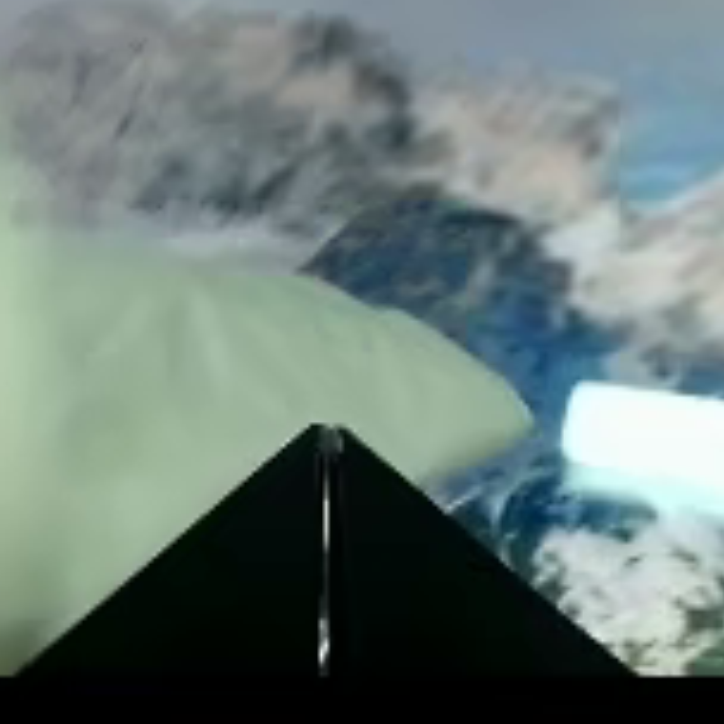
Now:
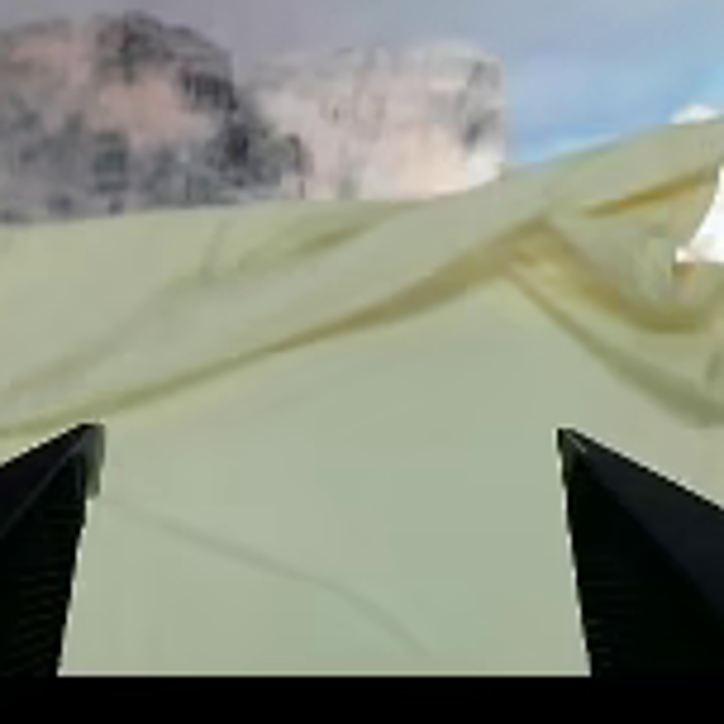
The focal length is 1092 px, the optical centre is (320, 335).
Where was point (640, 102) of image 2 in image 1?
out of view
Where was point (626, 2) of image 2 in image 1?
out of view
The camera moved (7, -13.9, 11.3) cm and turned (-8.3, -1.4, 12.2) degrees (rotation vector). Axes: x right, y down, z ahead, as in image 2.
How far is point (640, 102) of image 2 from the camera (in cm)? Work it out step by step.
Match in image 1: out of view, so can't triangulate
Depth by eye ≈ 46.6 cm
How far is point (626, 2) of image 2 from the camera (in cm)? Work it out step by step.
Match in image 1: out of view, so can't triangulate
Depth by eye ≈ 48.2 cm
